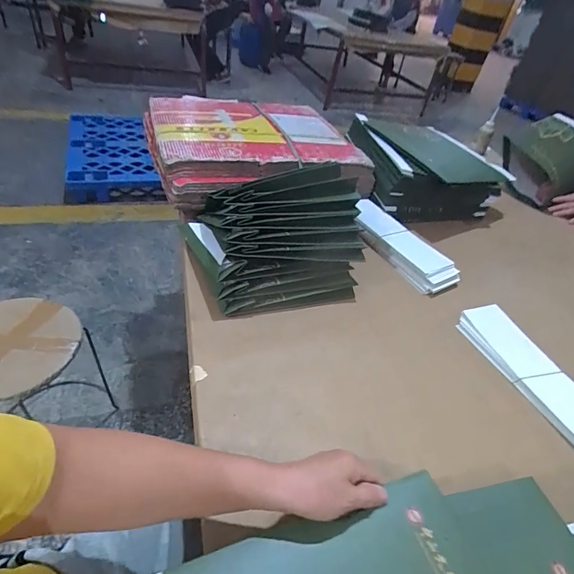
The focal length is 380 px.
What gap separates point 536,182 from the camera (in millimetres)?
1205

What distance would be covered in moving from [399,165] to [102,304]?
1200mm

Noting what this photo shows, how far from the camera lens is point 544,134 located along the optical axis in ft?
3.801

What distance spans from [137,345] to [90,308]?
256 mm

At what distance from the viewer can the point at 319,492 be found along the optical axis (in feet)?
1.175

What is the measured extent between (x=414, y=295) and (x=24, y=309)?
0.895m

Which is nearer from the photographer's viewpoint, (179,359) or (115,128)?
(179,359)

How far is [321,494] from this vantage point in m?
0.358

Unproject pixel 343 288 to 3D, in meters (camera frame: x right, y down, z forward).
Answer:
(0.108, 0.002, 0.719)

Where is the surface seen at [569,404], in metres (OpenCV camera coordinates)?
(0.447, 0.185, 0.600)

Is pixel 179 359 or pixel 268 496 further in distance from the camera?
pixel 179 359

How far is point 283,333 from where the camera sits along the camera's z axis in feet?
2.116

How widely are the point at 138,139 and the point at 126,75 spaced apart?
67.0 cm

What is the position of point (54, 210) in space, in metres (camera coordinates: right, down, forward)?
(-1.062, -0.347, 1.734)

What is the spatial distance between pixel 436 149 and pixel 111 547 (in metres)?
1.062

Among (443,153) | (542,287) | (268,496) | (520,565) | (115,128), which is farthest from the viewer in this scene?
(115,128)

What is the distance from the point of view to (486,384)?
656 millimetres

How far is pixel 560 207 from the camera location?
3.609 ft

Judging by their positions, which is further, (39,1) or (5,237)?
(39,1)

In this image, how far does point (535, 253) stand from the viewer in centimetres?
94.7

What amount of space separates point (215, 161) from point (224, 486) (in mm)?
632

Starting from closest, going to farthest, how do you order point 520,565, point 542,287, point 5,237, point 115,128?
point 520,565 < point 542,287 < point 5,237 < point 115,128

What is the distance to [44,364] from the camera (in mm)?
822
